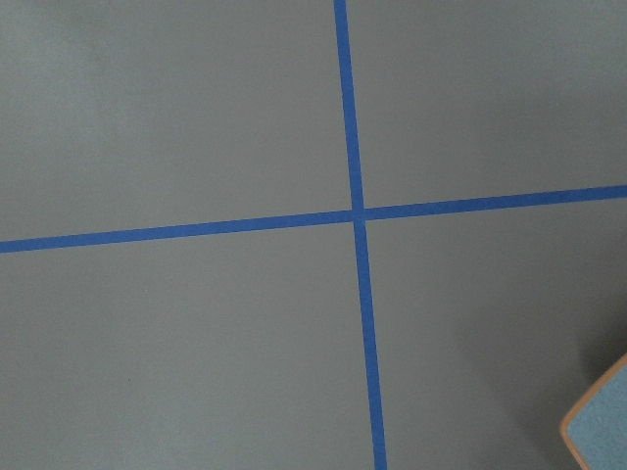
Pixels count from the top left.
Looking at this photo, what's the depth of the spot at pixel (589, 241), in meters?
Looks like 0.366 meters.
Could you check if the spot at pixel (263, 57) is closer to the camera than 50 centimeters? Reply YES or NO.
YES
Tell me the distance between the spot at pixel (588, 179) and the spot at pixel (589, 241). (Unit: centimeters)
It's about 5.0 centimeters.
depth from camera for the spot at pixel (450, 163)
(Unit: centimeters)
37.7 centimeters, roughly.
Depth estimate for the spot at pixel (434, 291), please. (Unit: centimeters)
It's 37.5 centimeters away.
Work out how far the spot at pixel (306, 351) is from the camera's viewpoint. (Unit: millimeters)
382 millimeters.
